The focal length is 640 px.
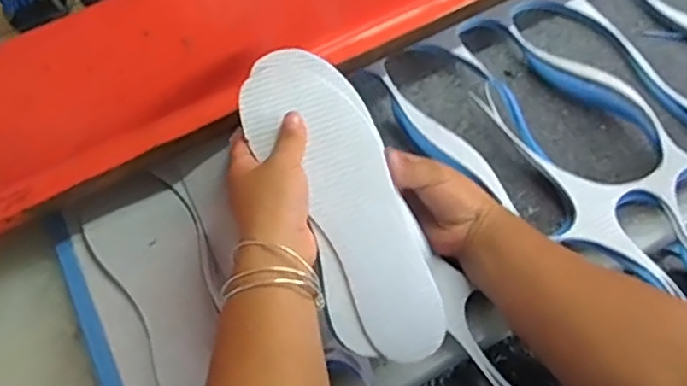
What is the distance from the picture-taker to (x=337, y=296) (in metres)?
0.460

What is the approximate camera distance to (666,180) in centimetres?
57.5

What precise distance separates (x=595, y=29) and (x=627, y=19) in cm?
3.8

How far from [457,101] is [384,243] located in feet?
0.818

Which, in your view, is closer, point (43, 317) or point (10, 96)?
point (10, 96)

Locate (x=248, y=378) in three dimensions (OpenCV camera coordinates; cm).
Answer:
(-5.5, 10.7, 36.9)

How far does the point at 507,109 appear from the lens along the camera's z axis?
62.4cm

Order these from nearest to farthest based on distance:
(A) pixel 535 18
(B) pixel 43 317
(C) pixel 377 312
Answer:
1. (C) pixel 377 312
2. (B) pixel 43 317
3. (A) pixel 535 18

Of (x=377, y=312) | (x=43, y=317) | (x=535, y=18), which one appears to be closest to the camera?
(x=377, y=312)

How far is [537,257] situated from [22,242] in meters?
0.462

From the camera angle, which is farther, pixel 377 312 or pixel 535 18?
pixel 535 18

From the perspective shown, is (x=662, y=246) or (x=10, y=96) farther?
(x=662, y=246)

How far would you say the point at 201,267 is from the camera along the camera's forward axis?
570mm

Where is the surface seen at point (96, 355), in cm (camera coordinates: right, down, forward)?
(-20.6, 13.6, 53.5)

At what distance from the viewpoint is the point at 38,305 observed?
575mm

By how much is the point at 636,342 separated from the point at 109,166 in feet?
1.424

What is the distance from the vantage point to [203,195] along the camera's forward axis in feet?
1.986

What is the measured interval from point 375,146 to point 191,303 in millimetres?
210

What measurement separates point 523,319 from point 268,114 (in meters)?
0.255

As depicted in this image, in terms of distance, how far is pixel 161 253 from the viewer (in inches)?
22.76

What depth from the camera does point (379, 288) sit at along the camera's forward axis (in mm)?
461

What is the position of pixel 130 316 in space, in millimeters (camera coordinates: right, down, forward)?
(-182, 105, 548)

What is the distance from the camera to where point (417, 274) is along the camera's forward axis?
467 mm
